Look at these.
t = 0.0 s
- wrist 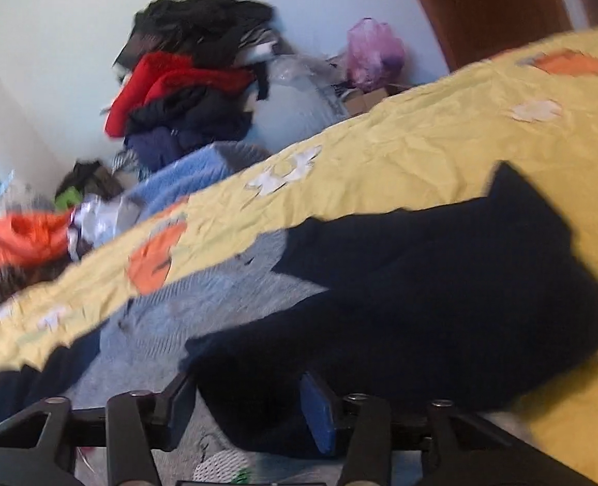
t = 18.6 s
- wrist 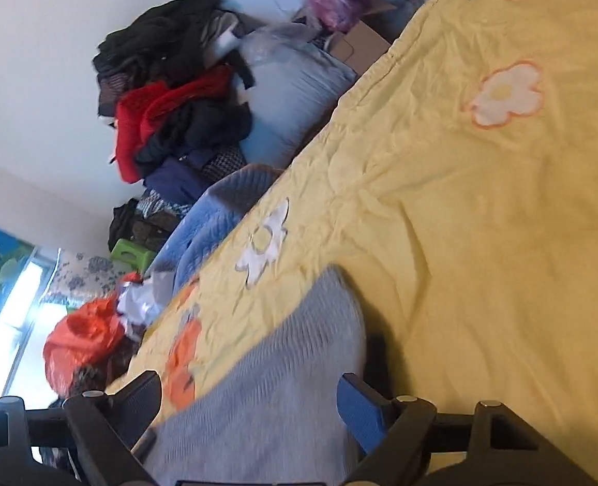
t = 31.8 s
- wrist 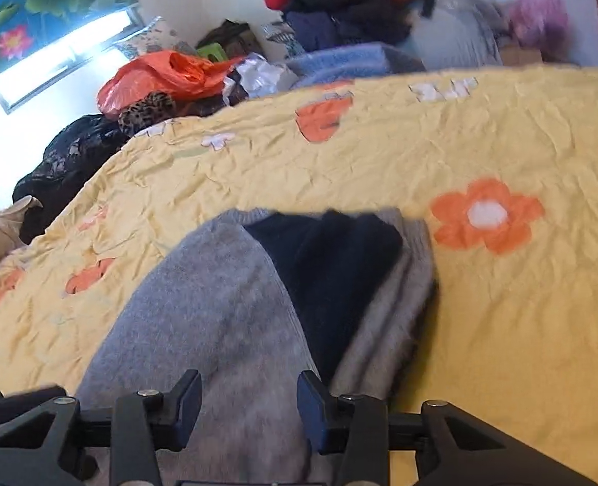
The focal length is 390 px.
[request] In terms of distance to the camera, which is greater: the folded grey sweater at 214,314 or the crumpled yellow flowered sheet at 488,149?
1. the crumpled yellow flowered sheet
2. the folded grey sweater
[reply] 1.
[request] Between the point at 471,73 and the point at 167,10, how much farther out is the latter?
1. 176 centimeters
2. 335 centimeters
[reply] 1.
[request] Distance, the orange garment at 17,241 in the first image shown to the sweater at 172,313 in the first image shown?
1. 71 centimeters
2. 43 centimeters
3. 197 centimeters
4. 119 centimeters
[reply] 1.
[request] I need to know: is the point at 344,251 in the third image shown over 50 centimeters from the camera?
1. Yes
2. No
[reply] 2.
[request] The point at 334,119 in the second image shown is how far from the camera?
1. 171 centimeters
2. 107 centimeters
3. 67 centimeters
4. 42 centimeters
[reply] 4.
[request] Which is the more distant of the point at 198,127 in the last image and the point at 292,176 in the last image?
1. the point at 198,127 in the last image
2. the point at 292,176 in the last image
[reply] 1.
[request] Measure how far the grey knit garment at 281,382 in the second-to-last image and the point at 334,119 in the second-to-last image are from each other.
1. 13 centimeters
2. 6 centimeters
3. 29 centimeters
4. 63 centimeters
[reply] 3.
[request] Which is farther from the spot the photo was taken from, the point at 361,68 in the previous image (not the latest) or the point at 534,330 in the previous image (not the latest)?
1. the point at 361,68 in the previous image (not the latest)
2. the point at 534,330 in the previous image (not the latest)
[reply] 1.
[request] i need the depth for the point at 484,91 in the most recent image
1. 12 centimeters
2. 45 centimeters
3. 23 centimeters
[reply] 2.
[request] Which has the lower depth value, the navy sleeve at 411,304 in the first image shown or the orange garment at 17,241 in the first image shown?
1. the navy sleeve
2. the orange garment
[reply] 1.
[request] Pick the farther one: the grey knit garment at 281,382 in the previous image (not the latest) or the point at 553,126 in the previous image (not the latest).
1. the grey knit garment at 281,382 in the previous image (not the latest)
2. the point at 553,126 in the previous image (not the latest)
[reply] 1.
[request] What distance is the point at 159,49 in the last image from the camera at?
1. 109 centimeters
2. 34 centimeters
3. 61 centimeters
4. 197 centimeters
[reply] 4.
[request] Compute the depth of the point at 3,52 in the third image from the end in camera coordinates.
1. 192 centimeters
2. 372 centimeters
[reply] 1.
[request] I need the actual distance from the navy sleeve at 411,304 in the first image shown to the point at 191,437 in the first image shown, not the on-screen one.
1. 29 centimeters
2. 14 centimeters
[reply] 2.
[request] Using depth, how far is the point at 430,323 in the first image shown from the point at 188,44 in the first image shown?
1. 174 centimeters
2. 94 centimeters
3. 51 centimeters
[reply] 1.
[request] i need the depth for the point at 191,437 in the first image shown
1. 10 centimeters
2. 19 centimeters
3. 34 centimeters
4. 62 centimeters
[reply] 2.
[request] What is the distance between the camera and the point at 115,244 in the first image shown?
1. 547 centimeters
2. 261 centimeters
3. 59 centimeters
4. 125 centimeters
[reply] 3.
